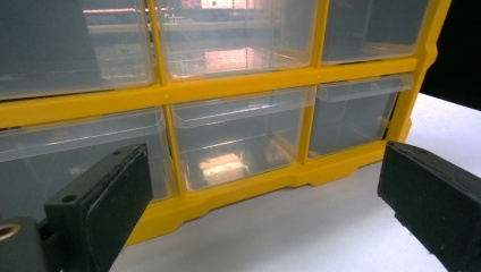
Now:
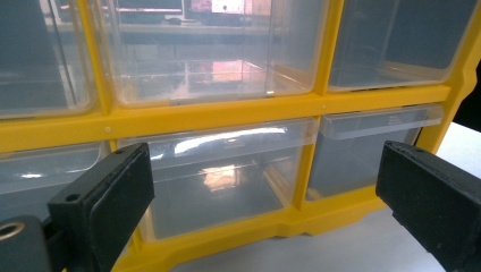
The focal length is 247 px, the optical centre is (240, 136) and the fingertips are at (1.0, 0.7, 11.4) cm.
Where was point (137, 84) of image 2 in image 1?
[182, 64]
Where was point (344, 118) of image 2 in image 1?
[335, 85]
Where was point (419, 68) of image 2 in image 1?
[391, 45]
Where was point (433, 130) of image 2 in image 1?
[407, 95]
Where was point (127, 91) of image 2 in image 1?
[176, 69]
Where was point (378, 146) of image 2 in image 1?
[363, 113]
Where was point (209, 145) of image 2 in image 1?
[234, 108]
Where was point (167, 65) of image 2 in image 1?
[197, 53]
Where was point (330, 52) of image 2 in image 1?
[322, 34]
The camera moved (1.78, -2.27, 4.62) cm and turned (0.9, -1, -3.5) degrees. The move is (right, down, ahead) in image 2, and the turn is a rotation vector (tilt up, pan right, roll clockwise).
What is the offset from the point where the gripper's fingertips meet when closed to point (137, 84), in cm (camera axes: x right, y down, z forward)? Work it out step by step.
Same point in image 1: (182, 64)
Lens distortion: small
Without the rotation = (182, 64) rotated by (-0.9, 1, 3.5) degrees = (191, 65)
Parallax in x = 191 - 137 = 54 px
Pixels from centre = 191 - 240 = -49 px
Depth = (focal length · move right - pixels from centre · move ahead) / parallax = (247 · 1.78 - (-49) · 4.62) / 54 = (439.66 - (-226.38)) / 54 = 666.04 / 54 = 12.3 cm
Right of the camera = (x - centre x) · depth / focal length = (137 - 240) · 12.3 / 247 = -5.1 cm
Down from the camera = (y - centre y) · depth / focal length = (84 - 136) · 12.3 / 247 = -2.6 cm
From the fingertips = (right, down, depth) - fingertips = (-5.1, -2.6, 12.3) - (1.0, 0.7, 11.4) = (-6.1, -3.3, 0.9) cm
If I closed now, would that point be between the fingertips? no
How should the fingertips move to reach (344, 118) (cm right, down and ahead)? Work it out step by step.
Same point in image 1: (335, 85)
Lens distortion: small
Without the rotation = (335, 85) rotated by (-0.9, 1, 3.5) degrees = (343, 95)
Parallax in y = 95 - 118 = -23 px
Pixels from centre = 95 - 136 = -41 px
Depth = (focal length · move down - pixels from centre · move ahead) / parallax = (247 · (-2.27) - (-41) · 4.62) / (-23) = (-560.69 - (-189.42)) / (-23) = -371.27 / (-23) = 16.1 cm
Right of the camera = (x - centre x) · depth / focal length = (344 - 240) · 16.1 / 247 = 6.8 cm
Down from the camera = (y - centre y) · depth / focal length = (118 - 136) · 16.1 / 247 = -1.2 cm
From the fingertips = (right, down, depth) - fingertips = (6.8, -1.2, 16.1) - (1.0, 0.7, 11.4) = (5.8, -1.9, 4.7) cm
If I closed now, would that point be between the fingertips? no
